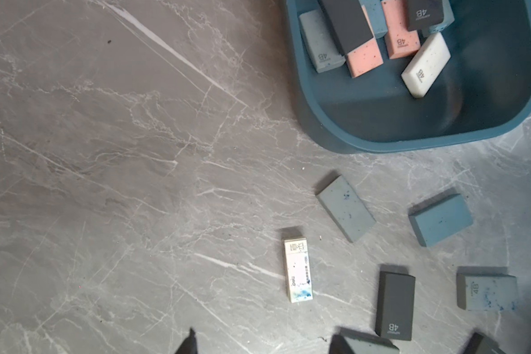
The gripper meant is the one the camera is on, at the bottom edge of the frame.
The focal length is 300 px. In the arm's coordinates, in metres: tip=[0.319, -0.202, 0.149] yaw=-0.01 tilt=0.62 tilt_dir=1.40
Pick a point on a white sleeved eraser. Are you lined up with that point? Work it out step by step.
White sleeved eraser: at (298, 270)
Spot straight below the gripper: (245, 279)
Offset right in the image ≈ 0.039 m
Offset up in the image ≈ 0.007 m
Image right, in the arm's axes = (cos(yaw), sin(yaw)) = (cos(-0.01), sin(-0.01)) = (1.000, -0.010)
Image up, in the arm's axes = (-sin(yaw), cos(yaw)) = (0.010, 1.000)
Move = offset right × image right + offset up × image up = 0.039 × (1.000, -0.010) + 0.007 × (0.010, 1.000) = (0.039, 0.007) m
Goal = tip + move = (0.319, -0.202) + (0.039, 0.007) = (0.358, -0.195) m
Length of the move = √(0.039² + 0.007²) = 0.040 m
Lined up (within 0.02 m)? 0.040 ≥ 0.02, so no
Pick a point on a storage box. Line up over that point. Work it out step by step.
Storage box: at (418, 141)
Spot straight below the gripper: (245, 279)
Offset right in the image ≈ 0.100 m
Offset up in the image ≈ 0.084 m
Image right, in the arm's axes = (cos(yaw), sin(yaw)) = (cos(-0.01), sin(-0.01)) = (1.000, -0.010)
Image up, in the arm's axes = (-sin(yaw), cos(yaw)) = (0.010, 1.000)
Move = offset right × image right + offset up × image up = 0.100 × (1.000, -0.010) + 0.084 × (0.010, 1.000) = (0.101, 0.083) m
Goal = tip + move = (0.319, -0.202) + (0.101, 0.083) = (0.420, -0.119) m
Length of the move = √(0.101² + 0.083²) = 0.131 m
Lined up already (within 0.02 m)? 0.131 ≥ 0.02, so no
